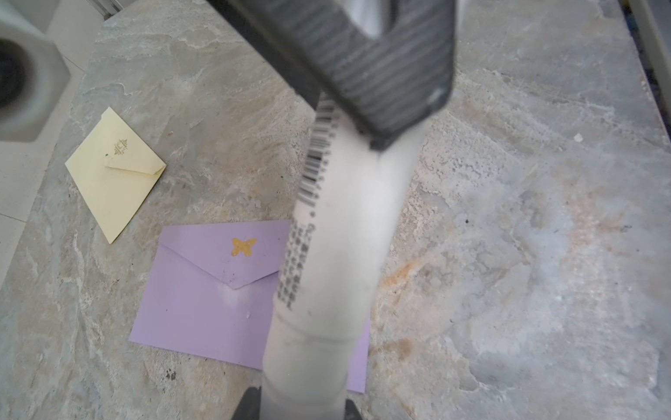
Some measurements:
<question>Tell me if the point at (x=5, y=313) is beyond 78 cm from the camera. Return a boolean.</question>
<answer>false</answer>
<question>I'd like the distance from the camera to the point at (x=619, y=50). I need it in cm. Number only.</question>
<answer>21</answer>
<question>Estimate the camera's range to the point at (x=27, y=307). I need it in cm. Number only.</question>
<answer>32</answer>
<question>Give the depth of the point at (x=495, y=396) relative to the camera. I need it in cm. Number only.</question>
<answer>16</answer>
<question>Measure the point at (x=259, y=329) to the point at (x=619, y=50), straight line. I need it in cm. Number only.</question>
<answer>29</answer>
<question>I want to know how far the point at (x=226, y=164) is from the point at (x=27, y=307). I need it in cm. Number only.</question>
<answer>34</answer>
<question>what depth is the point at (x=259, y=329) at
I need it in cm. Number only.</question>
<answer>21</answer>
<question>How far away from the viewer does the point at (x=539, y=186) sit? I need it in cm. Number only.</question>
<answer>20</answer>
